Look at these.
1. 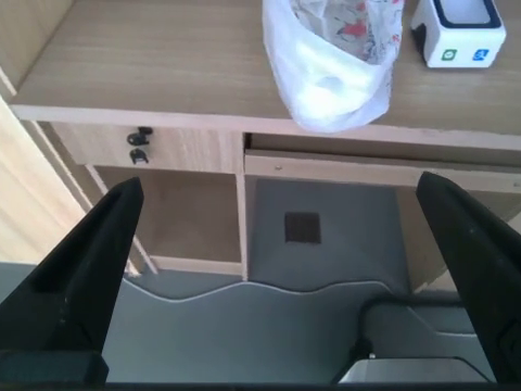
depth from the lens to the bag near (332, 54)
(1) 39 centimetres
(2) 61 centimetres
1

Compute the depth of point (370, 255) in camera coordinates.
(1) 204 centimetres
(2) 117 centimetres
2

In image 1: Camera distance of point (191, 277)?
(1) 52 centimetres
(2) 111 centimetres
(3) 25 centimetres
2

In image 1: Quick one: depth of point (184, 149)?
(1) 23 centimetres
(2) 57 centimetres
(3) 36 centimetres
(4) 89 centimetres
2

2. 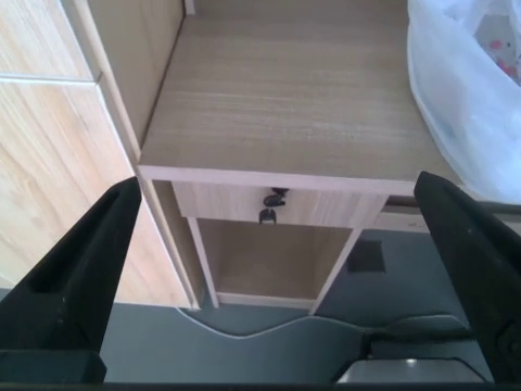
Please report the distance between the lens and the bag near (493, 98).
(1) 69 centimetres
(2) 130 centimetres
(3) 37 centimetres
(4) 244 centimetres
3

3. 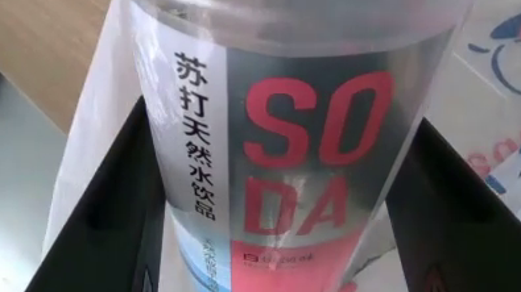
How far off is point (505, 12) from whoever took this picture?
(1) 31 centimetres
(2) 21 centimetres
2

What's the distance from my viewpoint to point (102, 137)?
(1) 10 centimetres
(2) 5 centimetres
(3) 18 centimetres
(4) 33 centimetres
3

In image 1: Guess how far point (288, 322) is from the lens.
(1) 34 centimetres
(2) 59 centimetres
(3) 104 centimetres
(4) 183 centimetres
3

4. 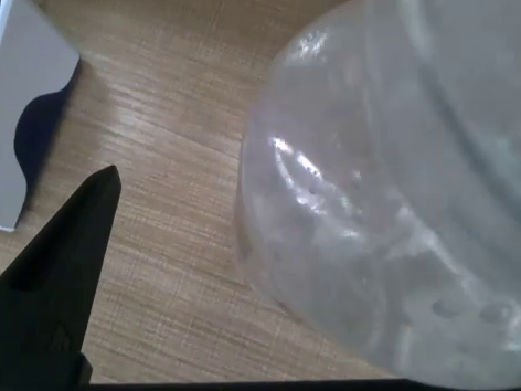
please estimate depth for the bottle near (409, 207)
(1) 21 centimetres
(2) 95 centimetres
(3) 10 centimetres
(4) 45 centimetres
1

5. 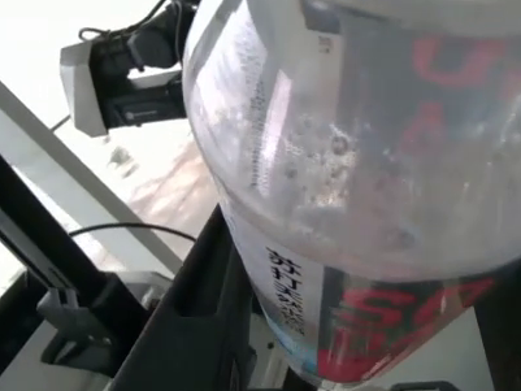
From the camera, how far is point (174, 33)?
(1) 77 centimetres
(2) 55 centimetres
2

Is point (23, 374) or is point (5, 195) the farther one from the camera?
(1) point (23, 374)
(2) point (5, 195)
1

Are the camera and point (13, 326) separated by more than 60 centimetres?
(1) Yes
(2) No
2

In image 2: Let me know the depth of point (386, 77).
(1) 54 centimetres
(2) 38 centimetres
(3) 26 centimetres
1

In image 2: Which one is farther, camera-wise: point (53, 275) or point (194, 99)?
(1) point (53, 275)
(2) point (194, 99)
2

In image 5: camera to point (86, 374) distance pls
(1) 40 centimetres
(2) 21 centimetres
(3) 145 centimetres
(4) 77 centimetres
1

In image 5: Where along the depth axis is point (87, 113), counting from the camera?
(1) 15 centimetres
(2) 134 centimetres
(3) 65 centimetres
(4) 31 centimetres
3

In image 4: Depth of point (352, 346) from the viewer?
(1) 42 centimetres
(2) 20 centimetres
2

